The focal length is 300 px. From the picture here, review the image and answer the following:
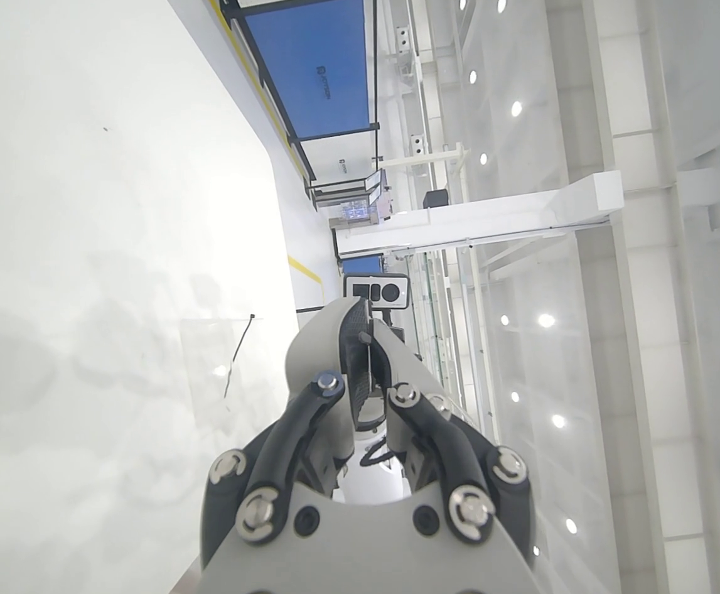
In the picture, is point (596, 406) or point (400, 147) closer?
point (596, 406)

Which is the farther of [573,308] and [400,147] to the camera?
[400,147]

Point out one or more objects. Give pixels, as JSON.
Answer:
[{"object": "clear sheet", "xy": [204, 347]}, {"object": "zip tie", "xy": [363, 337]}]

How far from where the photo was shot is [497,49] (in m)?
4.535

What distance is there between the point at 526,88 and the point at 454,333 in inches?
155.24

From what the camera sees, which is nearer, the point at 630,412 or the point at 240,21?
the point at 240,21

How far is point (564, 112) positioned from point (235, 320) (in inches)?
184.37

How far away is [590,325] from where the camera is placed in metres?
3.425

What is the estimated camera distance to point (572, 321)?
3.597 meters

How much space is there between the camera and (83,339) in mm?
184

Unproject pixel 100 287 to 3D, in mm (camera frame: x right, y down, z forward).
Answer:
(-182, -6, 204)

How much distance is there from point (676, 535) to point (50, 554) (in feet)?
14.364

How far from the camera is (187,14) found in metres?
1.415

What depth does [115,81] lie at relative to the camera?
249 millimetres

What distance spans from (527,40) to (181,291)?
219.22 inches

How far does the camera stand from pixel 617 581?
9.752 feet

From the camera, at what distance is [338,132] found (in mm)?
2964

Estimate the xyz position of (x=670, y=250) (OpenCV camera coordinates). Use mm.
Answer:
(2951, -443, 2599)
